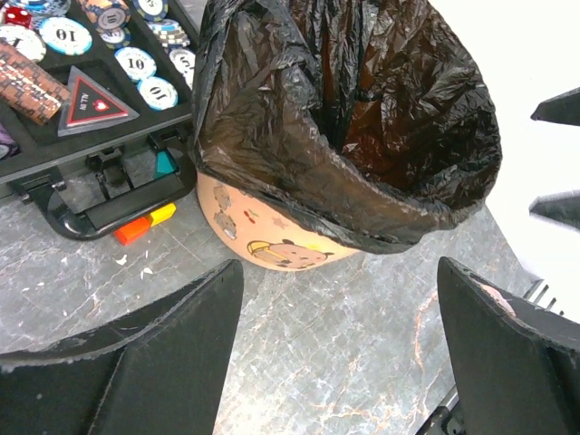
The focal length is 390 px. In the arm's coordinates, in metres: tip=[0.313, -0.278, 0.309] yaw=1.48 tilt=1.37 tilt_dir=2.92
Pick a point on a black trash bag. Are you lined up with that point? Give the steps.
Black trash bag: pixel (346, 121)
Spot straight below the gripper: (176, 351)
Error right in the image: about 0.104 m
Error up in the image: about 0.222 m
Image right, in the arm's axes = (cos(yaw), sin(yaw)) = (cos(1.48), sin(1.48)) = (0.091, 0.996)
Image up, in the arm's axes = (-sin(yaw), cos(yaw)) = (-0.996, 0.091)
Move = error right * image right + error up * image up = 0.104 * (0.091, 0.996) + 0.222 * (-0.996, 0.091) = (-0.212, 0.124) m
Target = tip + move = (0.313, -0.278) + (-0.212, 0.124) = (0.101, -0.154) m
Distance to move = sqrt((-0.212)^2 + 0.124^2) = 0.246 m
Lined up (within 0.02 m)? 0.246 >= 0.02, so no
